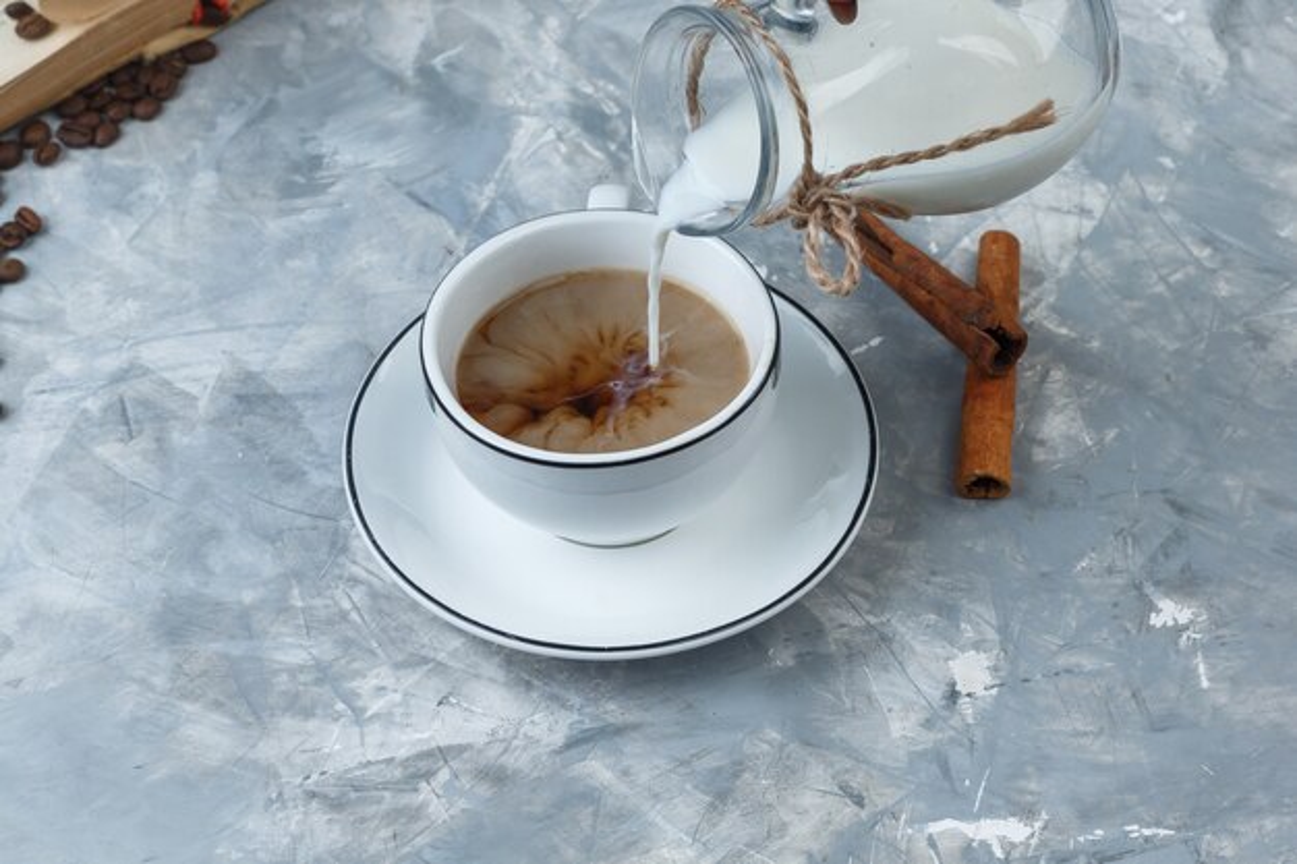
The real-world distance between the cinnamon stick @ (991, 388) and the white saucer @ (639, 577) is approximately 12.5 cm.
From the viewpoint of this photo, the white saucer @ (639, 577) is 65.2 cm away.
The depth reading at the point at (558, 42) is 85.0 cm.
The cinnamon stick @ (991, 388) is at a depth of 70.3 cm.
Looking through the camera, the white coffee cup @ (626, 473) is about 61.7 cm away.
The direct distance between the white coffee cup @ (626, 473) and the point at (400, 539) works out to 7.5 cm.
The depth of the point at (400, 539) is 65.4 cm.
